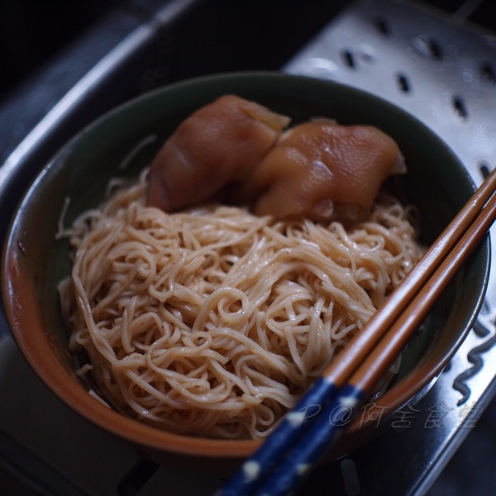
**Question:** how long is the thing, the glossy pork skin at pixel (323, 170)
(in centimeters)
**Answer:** It's 6.1 cm long.

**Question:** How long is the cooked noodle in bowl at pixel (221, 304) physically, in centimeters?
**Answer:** Approximately 12.9 cm.

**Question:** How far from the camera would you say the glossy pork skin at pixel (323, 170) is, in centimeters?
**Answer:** Looks like 34.2 cm.

